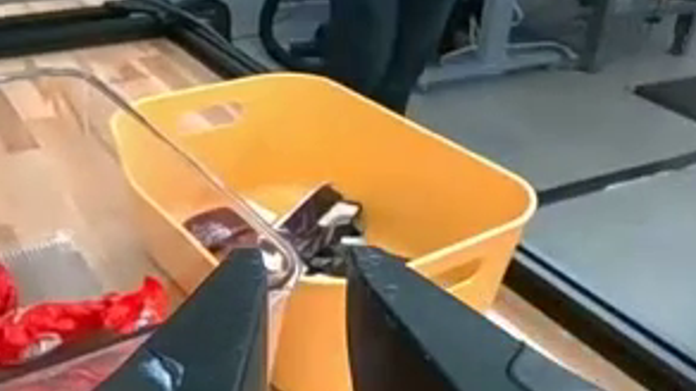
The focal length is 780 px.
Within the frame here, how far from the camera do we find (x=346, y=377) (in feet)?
1.083

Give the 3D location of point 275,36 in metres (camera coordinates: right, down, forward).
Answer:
(-0.326, -0.699, 3.384)

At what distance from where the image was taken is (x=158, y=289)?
1.152 feet

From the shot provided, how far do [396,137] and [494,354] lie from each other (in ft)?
1.180

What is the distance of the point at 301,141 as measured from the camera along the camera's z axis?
489 mm

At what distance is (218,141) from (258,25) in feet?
9.732

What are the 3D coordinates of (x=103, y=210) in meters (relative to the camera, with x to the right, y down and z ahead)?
(-0.153, 0.010, 0.470)

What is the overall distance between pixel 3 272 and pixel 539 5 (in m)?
3.534

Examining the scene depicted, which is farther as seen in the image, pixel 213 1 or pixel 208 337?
pixel 213 1

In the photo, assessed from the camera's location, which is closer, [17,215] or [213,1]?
[17,215]

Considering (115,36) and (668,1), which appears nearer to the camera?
(115,36)

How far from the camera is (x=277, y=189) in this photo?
49.7cm

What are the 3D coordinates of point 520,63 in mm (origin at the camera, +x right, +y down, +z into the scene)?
(702, -550, 3303)

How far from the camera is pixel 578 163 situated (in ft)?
8.502

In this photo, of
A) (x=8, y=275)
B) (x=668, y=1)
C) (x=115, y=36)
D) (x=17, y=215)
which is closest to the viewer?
(x=8, y=275)

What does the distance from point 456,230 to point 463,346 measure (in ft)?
1.097

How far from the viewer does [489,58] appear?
3.196m

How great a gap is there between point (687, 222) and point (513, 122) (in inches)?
28.60

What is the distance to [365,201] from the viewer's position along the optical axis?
0.463 meters

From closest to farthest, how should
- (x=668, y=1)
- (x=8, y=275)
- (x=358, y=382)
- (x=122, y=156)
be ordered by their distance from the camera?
1. (x=358, y=382)
2. (x=8, y=275)
3. (x=122, y=156)
4. (x=668, y=1)

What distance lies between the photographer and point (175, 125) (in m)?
0.443

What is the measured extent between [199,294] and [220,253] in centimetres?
25.9

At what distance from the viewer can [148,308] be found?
0.338 meters
